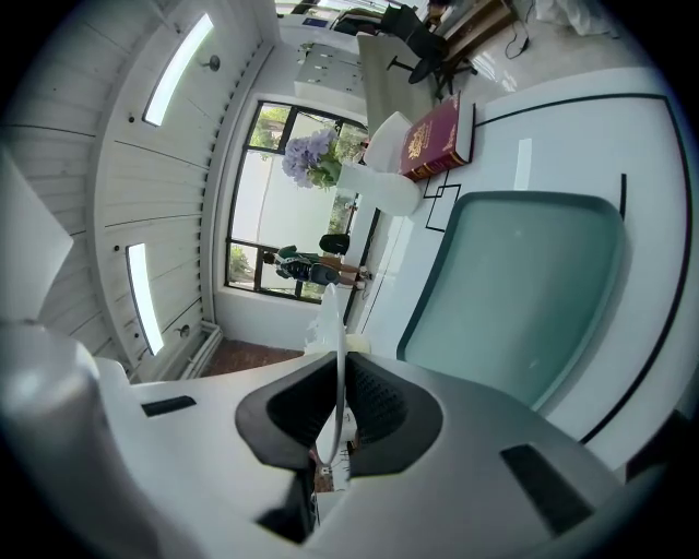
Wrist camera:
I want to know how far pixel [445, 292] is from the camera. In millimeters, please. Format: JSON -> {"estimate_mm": 258}
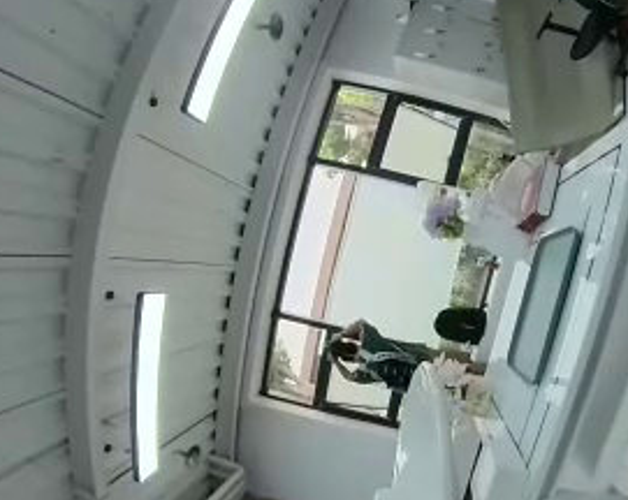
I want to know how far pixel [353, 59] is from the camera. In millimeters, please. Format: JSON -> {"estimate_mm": 3702}
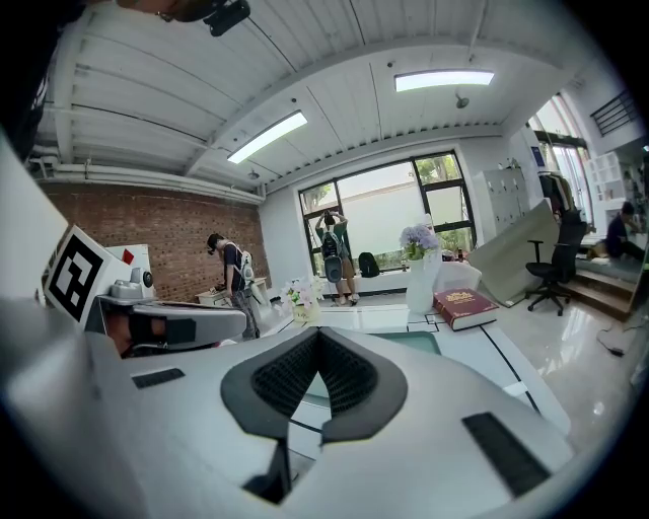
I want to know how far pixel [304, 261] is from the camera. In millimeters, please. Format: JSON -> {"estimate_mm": 3458}
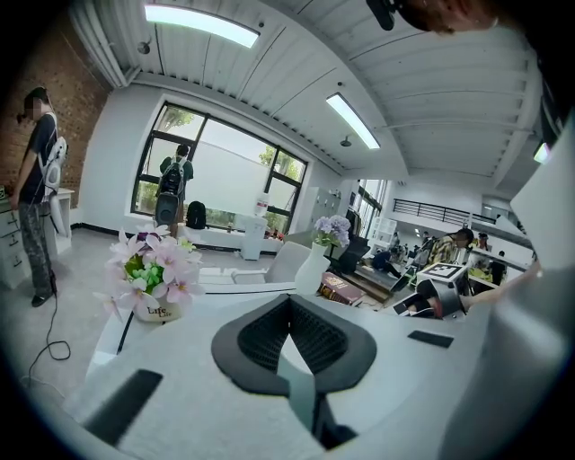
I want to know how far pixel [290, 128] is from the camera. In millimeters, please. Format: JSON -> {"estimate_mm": 2588}
